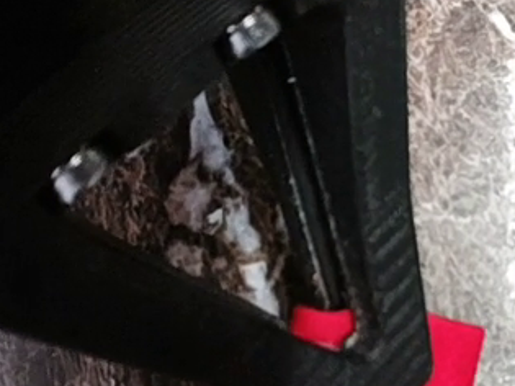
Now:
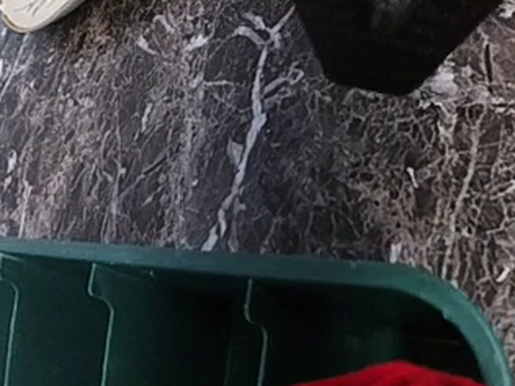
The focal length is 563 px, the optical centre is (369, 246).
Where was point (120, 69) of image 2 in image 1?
out of view
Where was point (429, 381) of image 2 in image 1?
on the gripper
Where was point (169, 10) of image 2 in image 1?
out of view
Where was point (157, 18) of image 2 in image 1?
out of view
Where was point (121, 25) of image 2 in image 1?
out of view
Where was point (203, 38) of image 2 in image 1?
out of view
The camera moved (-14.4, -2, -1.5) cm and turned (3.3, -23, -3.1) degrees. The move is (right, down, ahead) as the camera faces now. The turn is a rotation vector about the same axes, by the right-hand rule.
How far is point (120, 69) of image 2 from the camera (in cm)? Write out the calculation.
Same point in image 1: out of view, so can't triangulate
Depth by eye ≈ 29.0 cm
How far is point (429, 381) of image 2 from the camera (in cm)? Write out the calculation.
Same point in image 1: it moves with the camera, so can't triangulate
Depth by eye ≈ 8.8 cm
